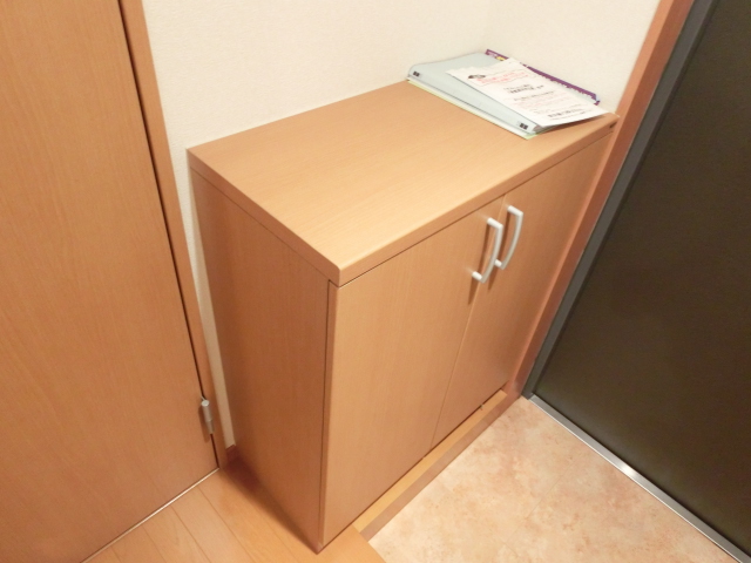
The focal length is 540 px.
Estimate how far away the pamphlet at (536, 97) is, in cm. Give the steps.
Endpoints: (448, 71), (605, 113)
Real size ≈ 33.7 cm
Size in pixels = √((605 - 448)² + (113 - 71)²) = 163 px
Distance = focal length · real size / size in pixels = 540 · 33.7 / 163 = 111.6 cm
